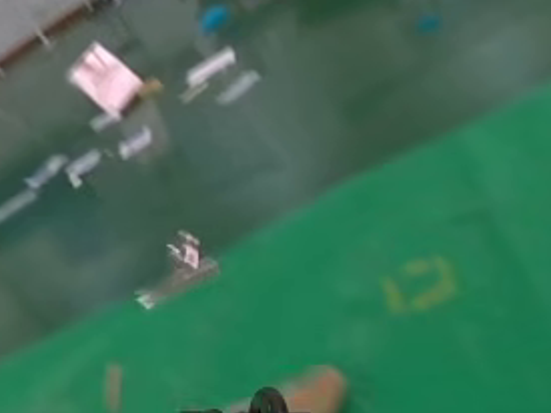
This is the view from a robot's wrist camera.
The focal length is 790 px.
(1) Point <37, 7> or point <313, 37>: which one is nearer the camera?
Solution: point <313, 37>
(2) Camera-wise, point <125, 211> or point <405, 407>, which is closer?
Solution: point <405, 407>
(3) Is point <279, 157> set back farther from the camera than point <75, 335>?
Solution: yep
(4) Estimate depth: point <135, 367>. In m, please. Round it.
Solution: approximately 0.6 metres
(5) Next, the distance between point <313, 37> and point <279, 157>. In m, please. Round it.
Solution: approximately 1.1 metres
